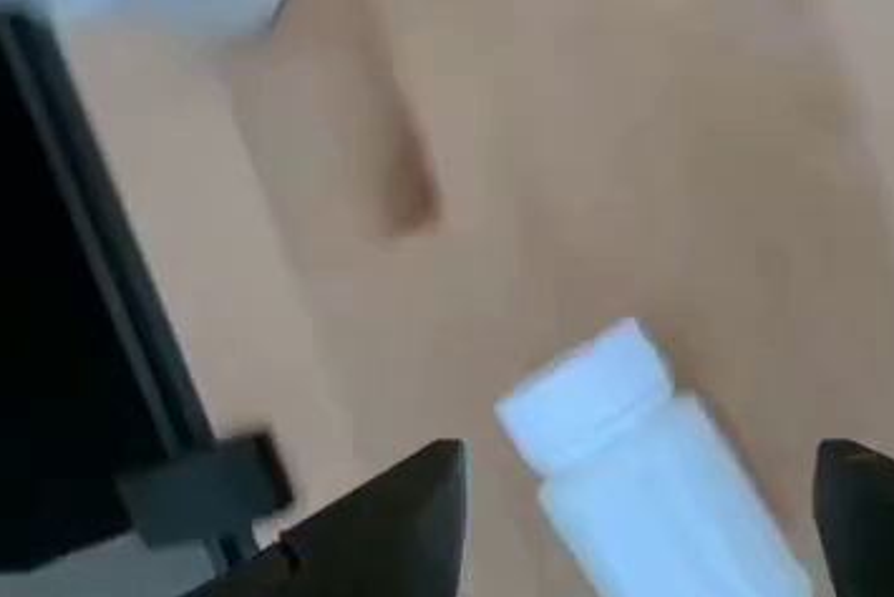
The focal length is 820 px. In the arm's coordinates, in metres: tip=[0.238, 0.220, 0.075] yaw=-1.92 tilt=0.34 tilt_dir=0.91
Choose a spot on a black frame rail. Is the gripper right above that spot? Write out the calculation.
Black frame rail: pixel (129, 328)
Going straight down, the gripper lands at: (718, 332)
Gap right in the picture ≈ -0.162 m
Gap up in the picture ≈ -0.012 m
Picture right, in the arm's axes = (cos(yaw), sin(yaw)) = (cos(-1.92), sin(-1.92)) = (-0.342, -0.940)
Picture up, in the arm's axes = (-sin(yaw), cos(yaw)) = (0.940, -0.342)
Move = gap right × picture right + gap up × picture up = -0.162 × (-0.342, -0.940) + (-0.012) × (0.940, -0.342) = (0.044, 0.156) m
New position = tip + move = (0.238, 0.220) + (0.044, 0.156) = (0.282, 0.376) m
Length of the move = √(0.044² + 0.156²) = 0.162 m
Lined up (within 0.02 m)? 0.162 ≥ 0.02, so no
